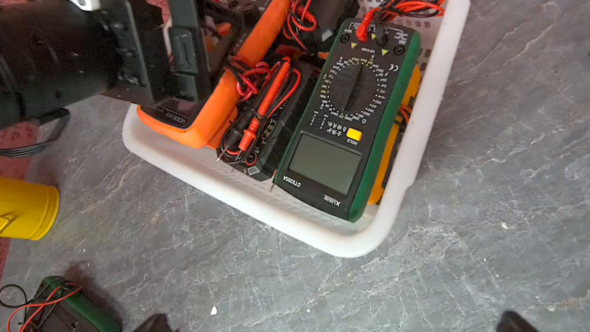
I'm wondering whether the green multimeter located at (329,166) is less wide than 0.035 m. nope
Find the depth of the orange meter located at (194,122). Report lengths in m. 0.277 m
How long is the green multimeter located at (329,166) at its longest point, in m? 0.160 m
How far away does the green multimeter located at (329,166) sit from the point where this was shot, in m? 0.292 m
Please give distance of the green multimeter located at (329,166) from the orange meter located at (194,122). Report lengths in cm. 11.9 cm
